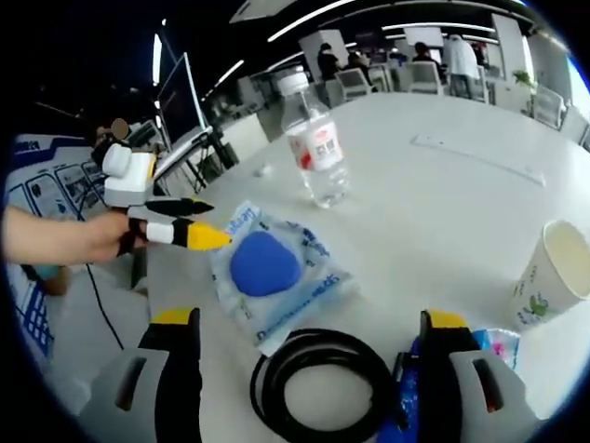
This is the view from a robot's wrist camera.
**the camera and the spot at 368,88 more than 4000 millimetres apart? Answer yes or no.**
No.

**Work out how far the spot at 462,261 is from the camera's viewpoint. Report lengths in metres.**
Somewhere near 0.135 metres.

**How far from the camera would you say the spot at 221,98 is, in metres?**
Roughly 3.891 metres from the viewpoint.

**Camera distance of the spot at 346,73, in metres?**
Roughly 2.188 metres.

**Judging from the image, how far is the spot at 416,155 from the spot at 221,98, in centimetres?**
Close to 506.0 centimetres.

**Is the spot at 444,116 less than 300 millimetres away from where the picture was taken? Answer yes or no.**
No.

